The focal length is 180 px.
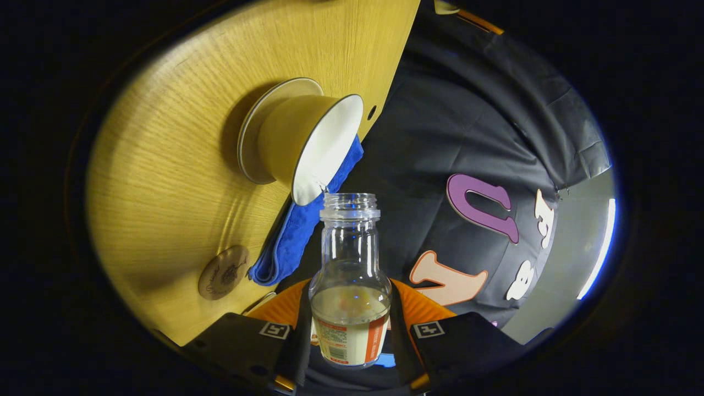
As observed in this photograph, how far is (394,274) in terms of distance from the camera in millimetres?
446

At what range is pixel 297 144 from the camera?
6.3 centimetres

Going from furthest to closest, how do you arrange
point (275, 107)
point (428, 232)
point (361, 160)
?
point (361, 160)
point (428, 232)
point (275, 107)

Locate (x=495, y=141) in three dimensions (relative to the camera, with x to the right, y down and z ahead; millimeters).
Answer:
(641, -311, 550)

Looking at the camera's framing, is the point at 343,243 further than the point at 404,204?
No

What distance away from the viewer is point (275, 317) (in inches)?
2.68

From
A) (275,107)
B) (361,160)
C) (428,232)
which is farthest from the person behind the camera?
(361,160)

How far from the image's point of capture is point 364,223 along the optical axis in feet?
0.318

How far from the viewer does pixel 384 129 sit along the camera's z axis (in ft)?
1.921

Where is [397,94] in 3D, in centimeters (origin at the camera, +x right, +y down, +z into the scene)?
(19.2, -52.2, 60.5)

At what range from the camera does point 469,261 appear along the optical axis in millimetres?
443

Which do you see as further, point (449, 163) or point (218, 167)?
point (449, 163)

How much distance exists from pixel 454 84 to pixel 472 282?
91.4 cm

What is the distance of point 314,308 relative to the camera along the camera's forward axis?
0.089 metres

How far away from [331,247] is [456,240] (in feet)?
1.658

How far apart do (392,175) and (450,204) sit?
217 millimetres

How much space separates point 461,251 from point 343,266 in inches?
20.18

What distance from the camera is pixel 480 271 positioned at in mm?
432

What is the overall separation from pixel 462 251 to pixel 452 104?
0.672 meters

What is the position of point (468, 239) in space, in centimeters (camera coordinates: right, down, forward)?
(37.2, 13.8, 46.3)

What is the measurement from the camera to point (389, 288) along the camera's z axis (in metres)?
0.100

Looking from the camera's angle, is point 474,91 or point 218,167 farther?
point 474,91

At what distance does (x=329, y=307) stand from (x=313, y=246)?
42.8cm
